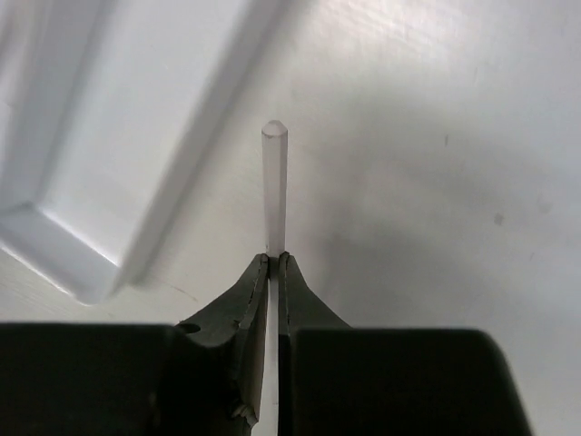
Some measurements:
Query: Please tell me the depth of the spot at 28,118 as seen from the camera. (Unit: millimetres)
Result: 203 millimetres
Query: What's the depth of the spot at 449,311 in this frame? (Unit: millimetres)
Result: 214 millimetres
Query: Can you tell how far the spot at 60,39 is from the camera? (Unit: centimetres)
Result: 18.6 centimetres
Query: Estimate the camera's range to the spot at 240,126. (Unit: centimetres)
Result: 20.4 centimetres
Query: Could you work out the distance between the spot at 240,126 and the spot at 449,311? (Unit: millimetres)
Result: 166 millimetres
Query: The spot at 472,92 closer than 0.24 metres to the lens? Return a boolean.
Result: True
